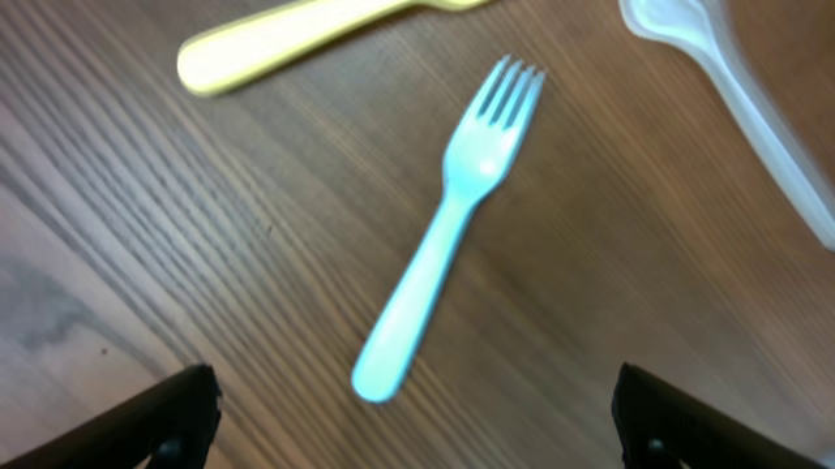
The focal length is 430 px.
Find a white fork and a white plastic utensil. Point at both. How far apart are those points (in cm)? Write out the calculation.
White fork: pixel (488, 136), depth ≈ 17.5 cm
White plastic utensil: pixel (685, 24), depth ≈ 16.5 cm
Gap across the image ≈ 8.7 cm
Depth gap = 17.5 − 16.5 = 1.0 cm
Total distance = √(gap across the image² + depth gap²) = √(8.7² + 1.0²) = 8.8 cm
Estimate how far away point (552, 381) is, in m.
0.20
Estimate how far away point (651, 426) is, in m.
0.08
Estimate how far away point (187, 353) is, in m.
0.20
